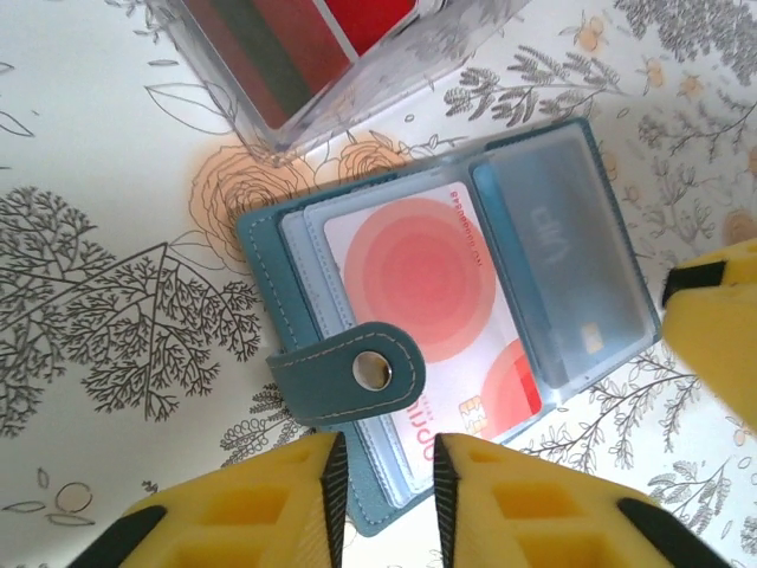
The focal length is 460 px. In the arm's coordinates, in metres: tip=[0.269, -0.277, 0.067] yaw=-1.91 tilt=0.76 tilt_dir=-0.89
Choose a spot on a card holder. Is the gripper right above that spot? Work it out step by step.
Card holder: pixel (550, 308)
Where the gripper would land: (346, 437)
Error right in the image ≈ 0.084 m
Error up in the image ≈ 0.038 m
Image right, in the arm's axes = (cos(yaw), sin(yaw)) = (cos(-1.91), sin(-1.91)) = (-0.333, -0.943)
Image up, in the arm's axes = (-sin(yaw), cos(yaw)) = (0.943, -0.333)
Move = error right × image right + error up × image up = 0.084 × (-0.333, -0.943) + 0.038 × (0.943, -0.333) = (0.008, -0.092) m
New position = tip + move = (0.269, -0.277) + (0.008, -0.092) = (0.277, -0.369) m
Length of the move = √(0.008² + (-0.092)²) = 0.092 m
Lined up (within 0.02 m)? 0.092 ≥ 0.02, so no
